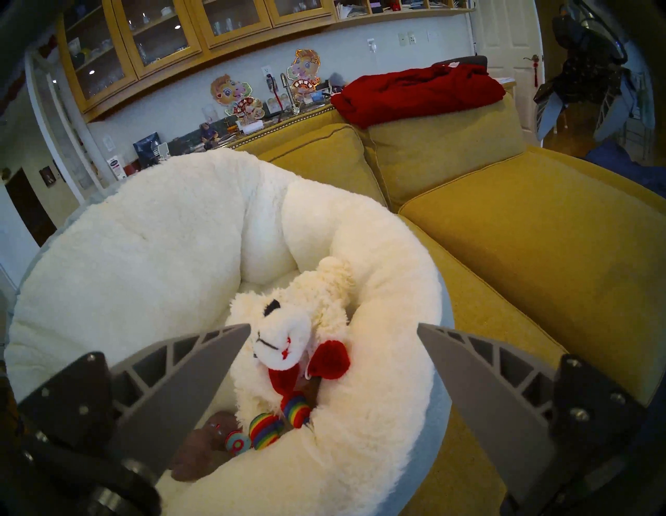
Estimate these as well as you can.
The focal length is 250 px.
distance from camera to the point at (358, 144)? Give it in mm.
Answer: about 711 mm
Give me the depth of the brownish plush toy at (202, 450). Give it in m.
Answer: about 0.202 m
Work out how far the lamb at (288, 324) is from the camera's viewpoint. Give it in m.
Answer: about 0.175 m
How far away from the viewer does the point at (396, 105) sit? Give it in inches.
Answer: about 26.5 in
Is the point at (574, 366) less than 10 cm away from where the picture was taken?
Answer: yes
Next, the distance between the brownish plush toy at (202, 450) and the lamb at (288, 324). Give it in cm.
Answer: about 16.2 cm
